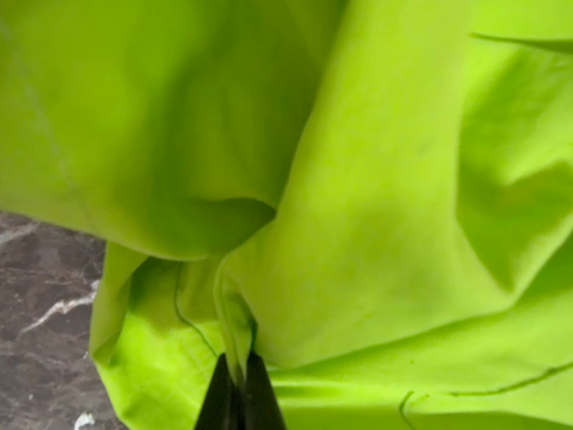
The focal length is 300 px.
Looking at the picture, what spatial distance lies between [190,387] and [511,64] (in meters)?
0.147

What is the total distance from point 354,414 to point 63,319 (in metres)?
0.122

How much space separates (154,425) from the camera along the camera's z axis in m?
0.117

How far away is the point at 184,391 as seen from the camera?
116mm

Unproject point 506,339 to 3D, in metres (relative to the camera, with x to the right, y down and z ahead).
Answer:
(0.072, 0.038, 0.115)

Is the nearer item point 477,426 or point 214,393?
point 214,393

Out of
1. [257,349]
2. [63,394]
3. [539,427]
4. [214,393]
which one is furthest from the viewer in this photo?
[539,427]

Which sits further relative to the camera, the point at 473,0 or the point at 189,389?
the point at 189,389

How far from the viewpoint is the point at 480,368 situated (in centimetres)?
12.2

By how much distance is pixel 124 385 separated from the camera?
0.111 meters

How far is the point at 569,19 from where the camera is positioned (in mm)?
92

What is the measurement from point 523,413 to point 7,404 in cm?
20.8

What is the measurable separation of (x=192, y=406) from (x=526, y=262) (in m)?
0.123

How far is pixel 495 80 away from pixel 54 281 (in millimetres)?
163

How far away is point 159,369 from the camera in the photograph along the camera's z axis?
11.3cm

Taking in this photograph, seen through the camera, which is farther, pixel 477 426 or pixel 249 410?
pixel 477 426

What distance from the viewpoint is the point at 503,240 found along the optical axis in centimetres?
10.4

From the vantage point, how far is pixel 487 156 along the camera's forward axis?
4.06 inches

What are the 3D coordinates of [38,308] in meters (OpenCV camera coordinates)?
(-0.097, 0.035, 0.107)

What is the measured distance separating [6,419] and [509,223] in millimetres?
203

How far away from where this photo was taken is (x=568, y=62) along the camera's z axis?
0.319 feet

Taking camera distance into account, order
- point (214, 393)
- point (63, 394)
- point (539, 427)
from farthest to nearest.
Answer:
point (539, 427) → point (63, 394) → point (214, 393)

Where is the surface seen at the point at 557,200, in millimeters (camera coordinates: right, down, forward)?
(81, -5, 104)
